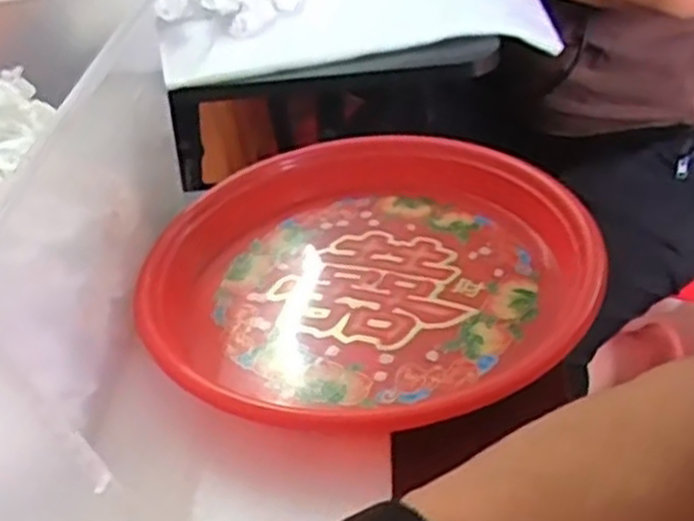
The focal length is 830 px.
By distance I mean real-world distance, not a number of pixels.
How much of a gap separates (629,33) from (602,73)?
0.04 m

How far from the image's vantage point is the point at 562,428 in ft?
0.96

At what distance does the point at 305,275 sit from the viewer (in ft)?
1.53

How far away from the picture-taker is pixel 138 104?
1.461 feet

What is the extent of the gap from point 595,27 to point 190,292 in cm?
52.2

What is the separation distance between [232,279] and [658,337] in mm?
735

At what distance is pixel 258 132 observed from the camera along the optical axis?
788 mm

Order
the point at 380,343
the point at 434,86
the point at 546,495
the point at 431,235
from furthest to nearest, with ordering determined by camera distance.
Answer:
1. the point at 434,86
2. the point at 431,235
3. the point at 380,343
4. the point at 546,495

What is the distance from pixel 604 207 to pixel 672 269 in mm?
104

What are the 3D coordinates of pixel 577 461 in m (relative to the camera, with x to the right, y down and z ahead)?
(0.079, 0.069, 0.282)

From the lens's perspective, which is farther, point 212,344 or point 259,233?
point 259,233

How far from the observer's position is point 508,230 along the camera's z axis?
482mm

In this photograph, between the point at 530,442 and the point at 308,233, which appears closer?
the point at 530,442

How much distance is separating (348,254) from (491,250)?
8.3cm

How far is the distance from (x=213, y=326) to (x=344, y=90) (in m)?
0.35

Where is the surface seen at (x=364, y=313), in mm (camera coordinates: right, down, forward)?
(9, 28, 439)

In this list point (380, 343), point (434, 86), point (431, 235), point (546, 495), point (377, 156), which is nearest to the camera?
point (546, 495)

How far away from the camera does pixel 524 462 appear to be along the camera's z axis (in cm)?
27.8

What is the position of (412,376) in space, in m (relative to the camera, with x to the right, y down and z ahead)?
(0.032, 0.056, 0.397)

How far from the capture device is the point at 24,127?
1.461 feet

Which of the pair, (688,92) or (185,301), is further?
(688,92)

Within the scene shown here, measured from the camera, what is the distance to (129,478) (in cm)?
37.5

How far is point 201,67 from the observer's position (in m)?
0.74
